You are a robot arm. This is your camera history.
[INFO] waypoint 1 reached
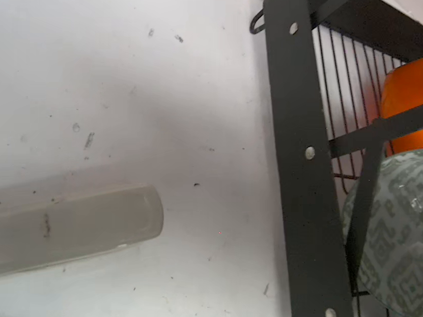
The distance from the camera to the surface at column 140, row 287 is 21 cm.
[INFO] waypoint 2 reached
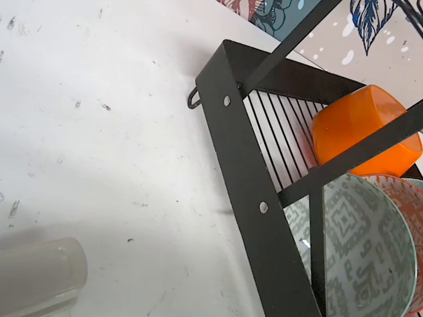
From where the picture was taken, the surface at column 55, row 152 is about 26 cm away.
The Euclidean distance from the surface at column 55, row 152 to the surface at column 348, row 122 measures 28 cm.
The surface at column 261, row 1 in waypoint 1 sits 34 cm from the camera.
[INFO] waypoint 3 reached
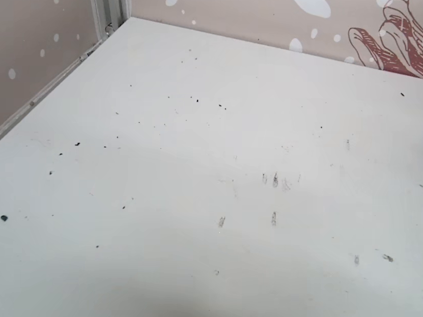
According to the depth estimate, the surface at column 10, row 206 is 26 cm from the camera.
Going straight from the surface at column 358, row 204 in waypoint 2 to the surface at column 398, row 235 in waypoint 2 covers 4 cm.
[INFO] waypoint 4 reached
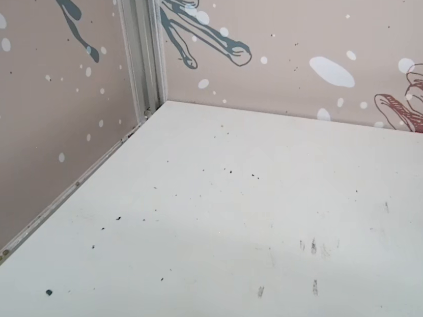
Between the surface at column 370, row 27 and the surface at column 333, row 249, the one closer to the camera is the surface at column 333, row 249.
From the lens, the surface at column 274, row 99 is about 50 cm away.
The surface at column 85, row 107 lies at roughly 44 cm from the camera.
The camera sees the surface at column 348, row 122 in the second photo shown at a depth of 36 cm.
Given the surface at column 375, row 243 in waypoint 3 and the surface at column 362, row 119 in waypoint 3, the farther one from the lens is the surface at column 362, row 119 in waypoint 3.
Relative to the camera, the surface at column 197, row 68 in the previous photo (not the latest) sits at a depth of 40 cm.
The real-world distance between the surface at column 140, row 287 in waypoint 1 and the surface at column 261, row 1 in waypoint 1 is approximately 27 cm.
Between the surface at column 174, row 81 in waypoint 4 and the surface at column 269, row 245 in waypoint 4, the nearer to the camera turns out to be the surface at column 269, row 245 in waypoint 4.
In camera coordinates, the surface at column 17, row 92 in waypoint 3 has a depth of 39 cm.
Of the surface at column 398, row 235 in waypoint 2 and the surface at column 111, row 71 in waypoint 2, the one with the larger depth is the surface at column 111, row 71 in waypoint 2.
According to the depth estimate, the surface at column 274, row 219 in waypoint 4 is 31 cm from the camera.
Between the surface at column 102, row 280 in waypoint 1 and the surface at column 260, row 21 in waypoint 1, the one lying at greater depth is the surface at column 260, row 21 in waypoint 1.
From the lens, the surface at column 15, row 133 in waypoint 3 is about 31 cm away.
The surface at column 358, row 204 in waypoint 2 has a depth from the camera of 27 cm.
